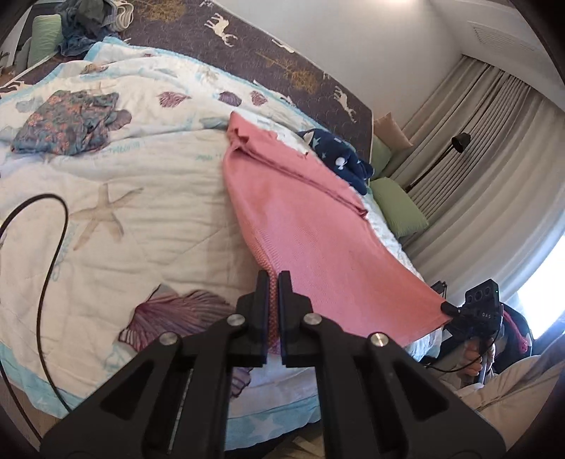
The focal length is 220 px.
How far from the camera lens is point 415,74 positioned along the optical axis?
127.5 centimetres

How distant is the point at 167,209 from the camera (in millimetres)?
234

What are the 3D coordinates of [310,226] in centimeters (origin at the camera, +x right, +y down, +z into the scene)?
(5.5, 0.4, 31.3)

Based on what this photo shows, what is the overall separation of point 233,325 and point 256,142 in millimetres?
381

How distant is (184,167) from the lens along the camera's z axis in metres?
0.296

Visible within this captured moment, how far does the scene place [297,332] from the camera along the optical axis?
0.076m

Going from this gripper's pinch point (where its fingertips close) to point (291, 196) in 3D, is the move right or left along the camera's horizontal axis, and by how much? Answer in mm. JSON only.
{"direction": "right", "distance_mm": 30}

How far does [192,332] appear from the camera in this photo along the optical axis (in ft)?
0.477

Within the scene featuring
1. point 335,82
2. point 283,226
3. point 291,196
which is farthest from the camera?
point 335,82

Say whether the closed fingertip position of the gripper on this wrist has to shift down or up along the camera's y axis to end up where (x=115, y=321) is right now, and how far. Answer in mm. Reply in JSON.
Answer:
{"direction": "down", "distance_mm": 46}

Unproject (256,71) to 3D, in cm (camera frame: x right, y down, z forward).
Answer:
(-8.7, -80.7, 95.4)

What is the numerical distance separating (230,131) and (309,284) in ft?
1.085

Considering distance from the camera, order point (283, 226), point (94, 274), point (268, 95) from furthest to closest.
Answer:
point (268, 95), point (283, 226), point (94, 274)

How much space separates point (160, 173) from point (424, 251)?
5.446 ft

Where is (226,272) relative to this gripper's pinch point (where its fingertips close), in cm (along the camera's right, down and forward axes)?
(-4.3, 1.2, 6.9)

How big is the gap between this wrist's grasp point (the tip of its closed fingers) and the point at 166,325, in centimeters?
9.5

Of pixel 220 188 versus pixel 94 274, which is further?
pixel 220 188

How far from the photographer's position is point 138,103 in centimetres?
41.5

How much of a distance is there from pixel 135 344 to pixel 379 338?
16.1 centimetres

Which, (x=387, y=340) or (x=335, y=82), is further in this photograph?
(x=335, y=82)

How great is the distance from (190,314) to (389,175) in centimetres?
197.7

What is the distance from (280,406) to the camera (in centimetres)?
12.7

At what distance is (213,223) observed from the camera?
0.781 ft

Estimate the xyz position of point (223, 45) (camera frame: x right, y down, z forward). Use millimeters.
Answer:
(-262, -948, 851)

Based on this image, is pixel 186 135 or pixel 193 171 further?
pixel 186 135

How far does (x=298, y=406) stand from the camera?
0.430 ft

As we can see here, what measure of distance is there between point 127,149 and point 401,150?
1945mm
